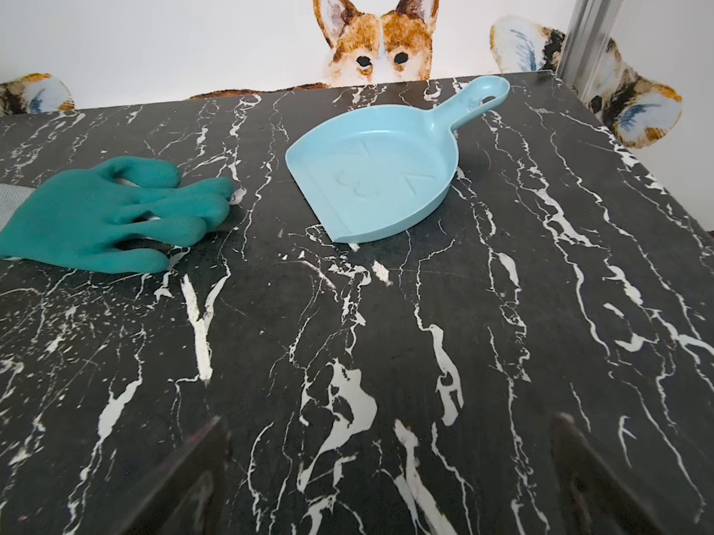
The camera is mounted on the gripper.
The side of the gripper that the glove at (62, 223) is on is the left.
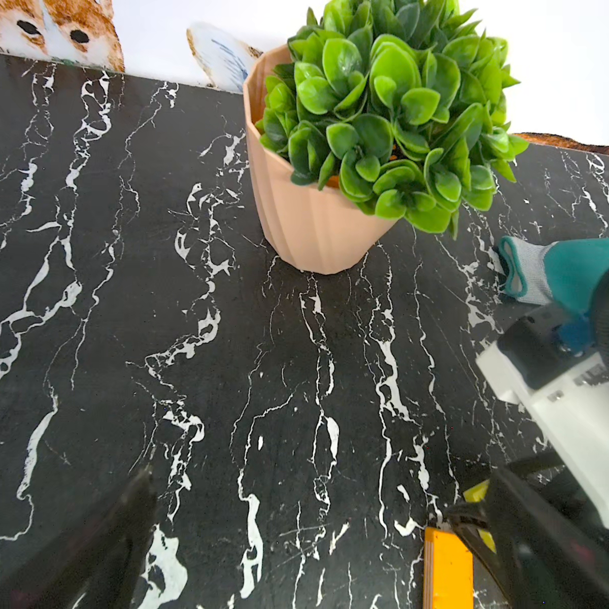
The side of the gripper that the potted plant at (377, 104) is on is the right.
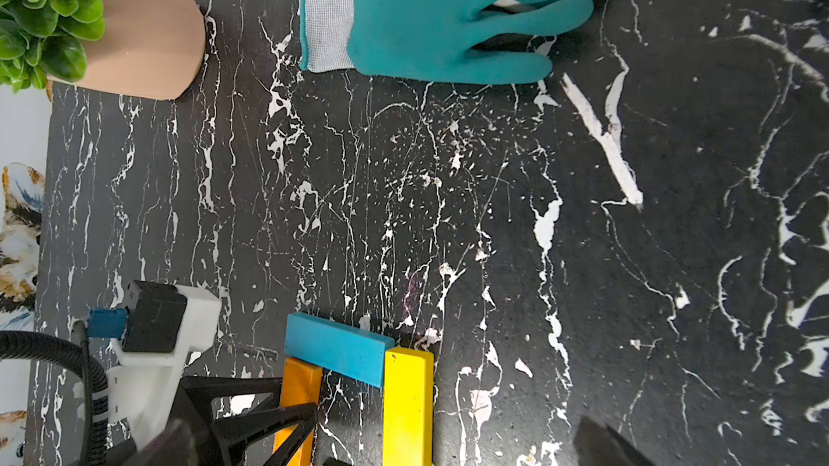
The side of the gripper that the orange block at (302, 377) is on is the left.
